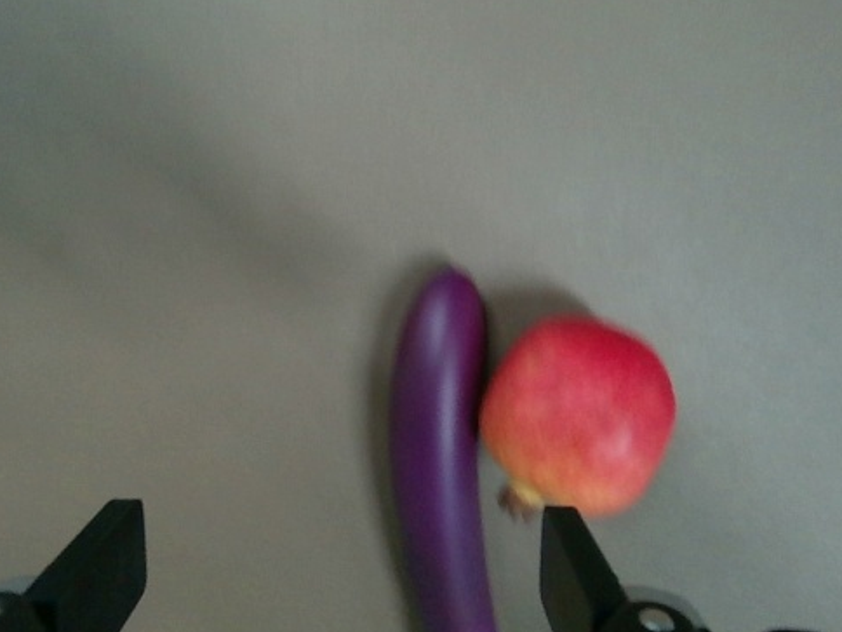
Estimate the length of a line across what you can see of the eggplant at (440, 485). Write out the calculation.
True size ≈ 3.6 cm
Edges: (393, 488), (476, 483)
Size in the image = √((476 - 393)² + (488 - 483)²) = 83 px
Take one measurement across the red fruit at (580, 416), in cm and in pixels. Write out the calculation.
True size ≈ 7.2 cm
Edges: (481, 416), (674, 416)
Size in the image = 674 - 481 = 193 px
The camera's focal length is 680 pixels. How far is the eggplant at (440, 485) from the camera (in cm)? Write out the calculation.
Depth = focal length × true size / size in the image = 680 × 3.6 / 83 = 29.5 cm
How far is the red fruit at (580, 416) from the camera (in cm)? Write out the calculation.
Depth = focal length × true size / size in the image = 680 × 7.2 / 193 = 25.4 cm
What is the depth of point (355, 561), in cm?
32.9
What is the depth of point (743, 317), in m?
0.303
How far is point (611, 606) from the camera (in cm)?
11.3
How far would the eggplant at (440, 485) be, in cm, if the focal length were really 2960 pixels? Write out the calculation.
Depth = focal length × true size / size in the image = 2960 × 3.6 / 83 = 128.4 cm
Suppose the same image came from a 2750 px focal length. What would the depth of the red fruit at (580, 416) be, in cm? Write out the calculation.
Depth = focal length × true size / size in the image = 2750 × 7.2 / 193 = 102.6 cm
